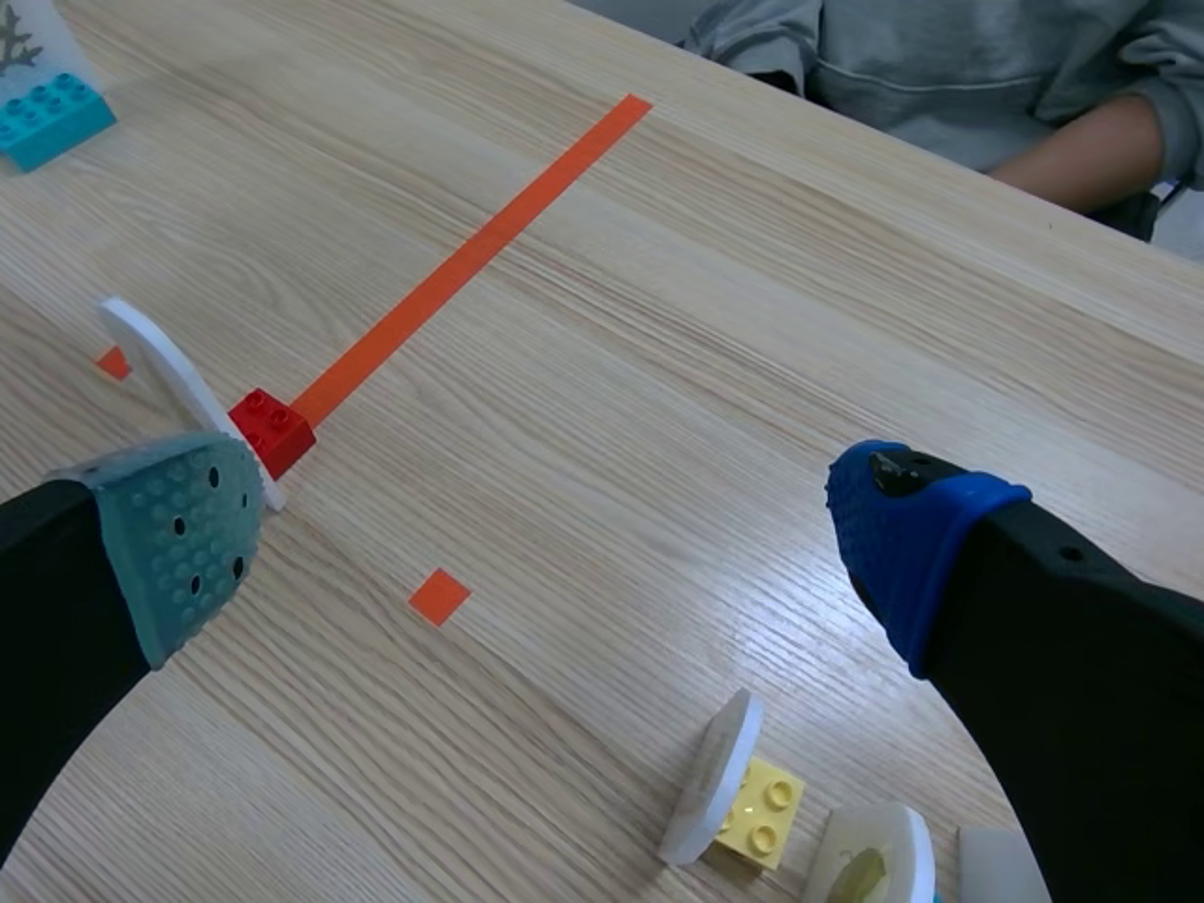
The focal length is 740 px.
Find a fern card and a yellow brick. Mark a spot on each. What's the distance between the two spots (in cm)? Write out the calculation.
Fern card: at (179, 386), depth ≈ 26.8 cm
Yellow brick: at (762, 815), depth ≈ 26.2 cm
Offset across the image ≈ 26.3 cm
Depth offset = 26.8 − 26.2 = 0.6 cm
Straight-line distance = √(offset across the image² + depth offset²) = √(26.3² + 0.6²) = 26.3 cm
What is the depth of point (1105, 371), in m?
0.379
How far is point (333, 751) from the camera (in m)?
0.287
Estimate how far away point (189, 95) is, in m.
0.477
